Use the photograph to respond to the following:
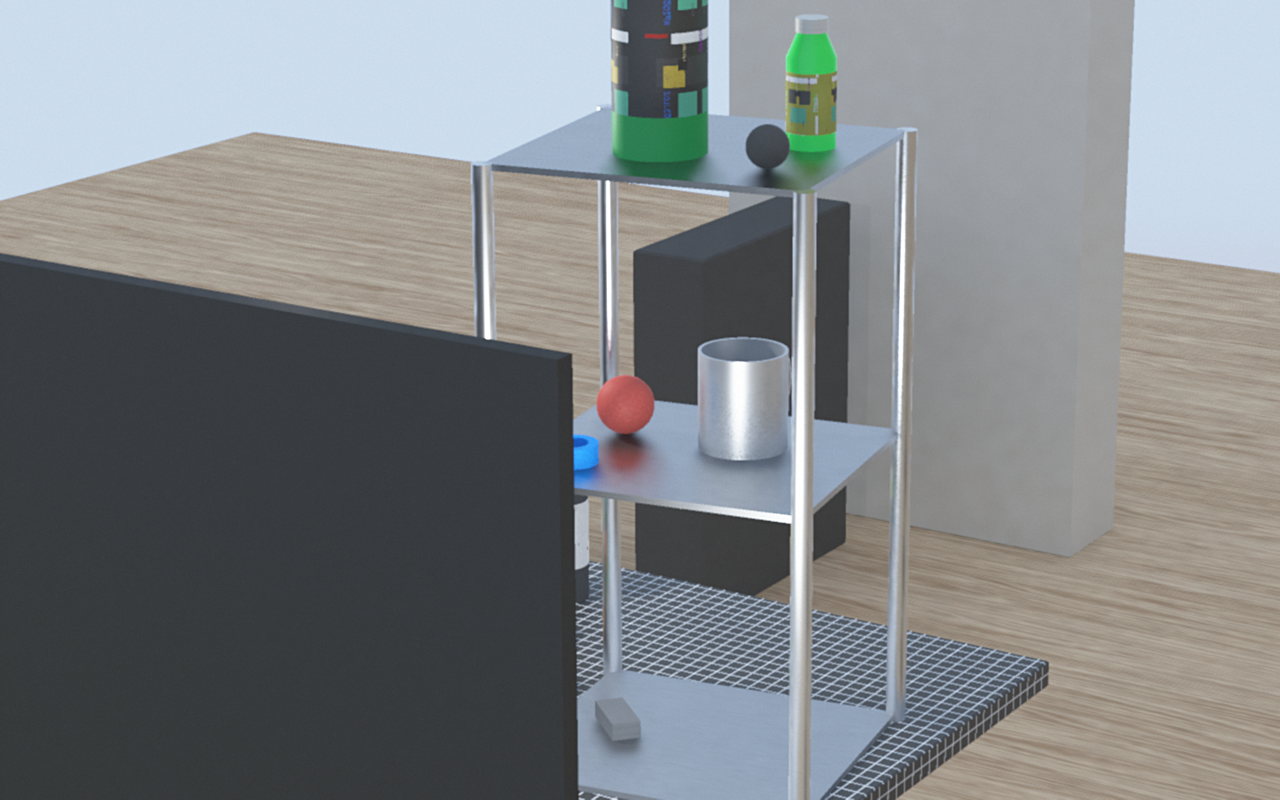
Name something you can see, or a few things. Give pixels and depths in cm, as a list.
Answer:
- ball (767, 146): 260.2 cm

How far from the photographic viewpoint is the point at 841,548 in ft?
18.076

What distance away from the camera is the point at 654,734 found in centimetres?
291.0

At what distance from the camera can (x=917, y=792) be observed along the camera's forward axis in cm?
447.0

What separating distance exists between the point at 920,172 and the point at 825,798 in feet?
9.100

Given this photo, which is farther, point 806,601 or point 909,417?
point 909,417

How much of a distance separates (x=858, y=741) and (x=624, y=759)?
9.13 inches

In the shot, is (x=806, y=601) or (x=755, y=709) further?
(x=755, y=709)

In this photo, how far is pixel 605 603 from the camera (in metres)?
3.047

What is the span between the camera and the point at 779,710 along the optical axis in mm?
2965

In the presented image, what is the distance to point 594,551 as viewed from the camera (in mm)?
5503

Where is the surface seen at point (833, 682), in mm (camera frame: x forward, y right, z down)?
(3051, 200, 292)

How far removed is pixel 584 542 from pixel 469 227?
187.13 inches

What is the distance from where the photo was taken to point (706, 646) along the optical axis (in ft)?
10.331

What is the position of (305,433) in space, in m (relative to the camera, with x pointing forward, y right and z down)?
(2.367, -0.268, 0.027)

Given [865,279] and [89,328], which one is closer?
[89,328]

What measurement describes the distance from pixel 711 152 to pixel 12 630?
29.88 inches

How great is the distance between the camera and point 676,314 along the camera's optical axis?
4.994 metres
